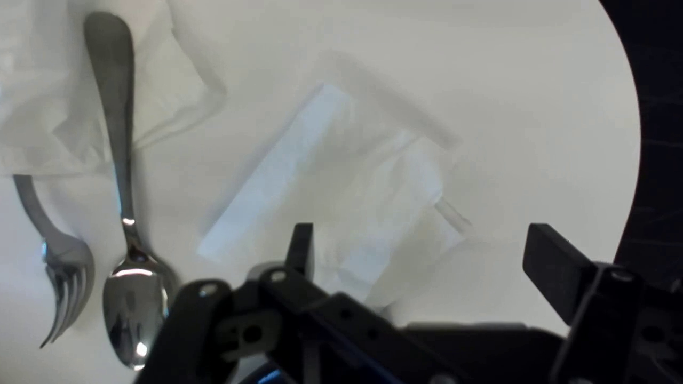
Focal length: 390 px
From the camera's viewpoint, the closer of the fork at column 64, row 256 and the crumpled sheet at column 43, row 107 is the crumpled sheet.
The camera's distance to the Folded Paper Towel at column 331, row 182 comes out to 20.5 cm.
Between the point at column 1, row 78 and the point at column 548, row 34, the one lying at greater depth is the point at column 548, row 34.
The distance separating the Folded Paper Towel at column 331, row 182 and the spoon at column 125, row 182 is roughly 10.1 cm.
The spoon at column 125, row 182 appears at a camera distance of 19.3 cm.
